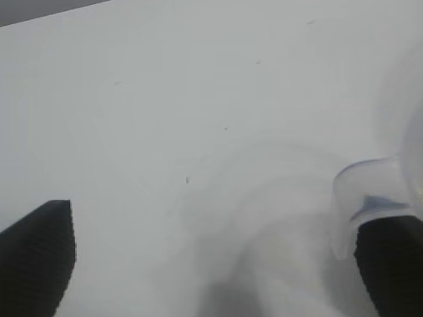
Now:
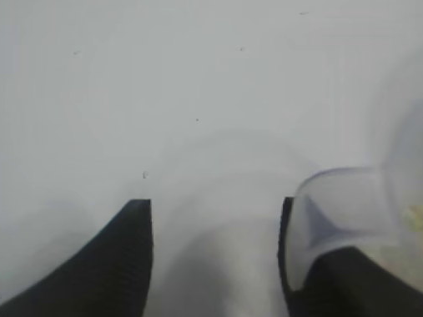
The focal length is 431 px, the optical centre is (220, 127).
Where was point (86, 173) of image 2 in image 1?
[140, 182]
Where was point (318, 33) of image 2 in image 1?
[324, 38]
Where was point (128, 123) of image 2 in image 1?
[168, 136]
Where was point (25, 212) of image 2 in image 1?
[96, 218]
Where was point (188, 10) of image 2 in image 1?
[208, 32]
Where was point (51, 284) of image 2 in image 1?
on the gripper
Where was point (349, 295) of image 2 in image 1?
on the gripper
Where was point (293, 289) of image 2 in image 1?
on the gripper
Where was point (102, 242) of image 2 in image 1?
on the gripper
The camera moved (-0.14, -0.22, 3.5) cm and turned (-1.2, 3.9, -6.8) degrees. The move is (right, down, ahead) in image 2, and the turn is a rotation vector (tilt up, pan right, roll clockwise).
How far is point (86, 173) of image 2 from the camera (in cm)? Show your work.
Same point in image 1: (140, 182)
Lens distortion: small
Without the rotation = (140, 182) rotated by (1.2, -3.9, 6.8) degrees = (104, 162)
Parallax in x = 104 - 86 = 18 px
Pixels from centre = 104 - 220 = -116 px
Depth = (focal length × move right - pixels from centre × move ahead) / parallax = (431 × (-0.14) - (-116) × 3.5) / 18 = (-60.34 - (-406)) / 18 = 345.66 / 18 = 19.2 cm
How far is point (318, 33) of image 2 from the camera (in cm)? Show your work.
Same point in image 1: (324, 38)
Lens distortion: small
Without the rotation = (324, 38) rotated by (1.2, -3.9, 6.8) degrees = (304, 41)
Parallax in x = 304 - 318 = -14 px
Pixels from centre = 304 - 220 = 84 px
Depth = (focal length × move right - pixels from centre × move ahead) / parallax = (431 × (-0.14) - 84 × 3.5) / (-14) = (-60.34 - 294) / (-14) = -354.34 / (-14) = 25.3 cm
